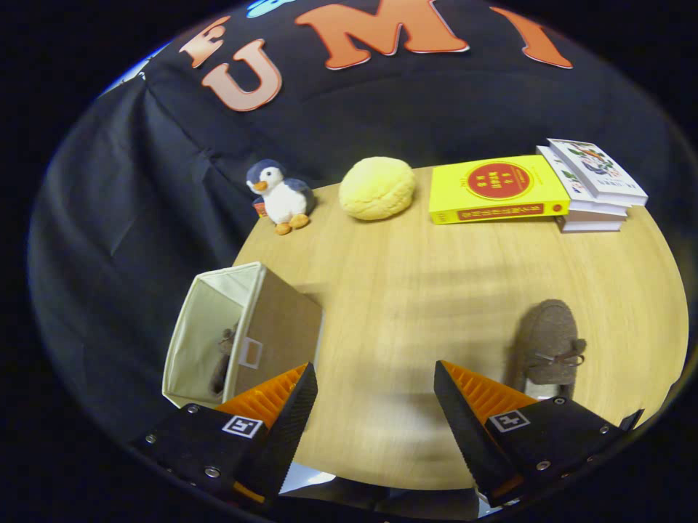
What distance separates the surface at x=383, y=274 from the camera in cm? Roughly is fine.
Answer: 42
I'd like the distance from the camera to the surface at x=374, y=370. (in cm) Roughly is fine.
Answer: 31
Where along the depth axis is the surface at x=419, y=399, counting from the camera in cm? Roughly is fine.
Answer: 26
